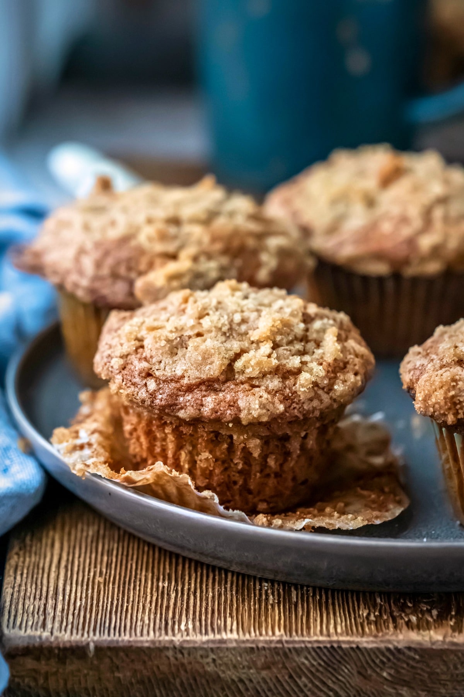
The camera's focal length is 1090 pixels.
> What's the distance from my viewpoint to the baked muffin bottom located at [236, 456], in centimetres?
The depth is 30.3 centimetres.
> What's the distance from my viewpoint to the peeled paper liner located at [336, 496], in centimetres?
The depth is 31.1 centimetres.
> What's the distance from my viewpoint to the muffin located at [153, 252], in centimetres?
The depth is 35.4 centimetres.
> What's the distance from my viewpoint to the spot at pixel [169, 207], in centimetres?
The depth is 37.2 centimetres.
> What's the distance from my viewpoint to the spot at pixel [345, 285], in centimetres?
The depth is 40.7 centimetres.
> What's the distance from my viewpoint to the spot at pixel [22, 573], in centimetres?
The depth is 30.3 centimetres.
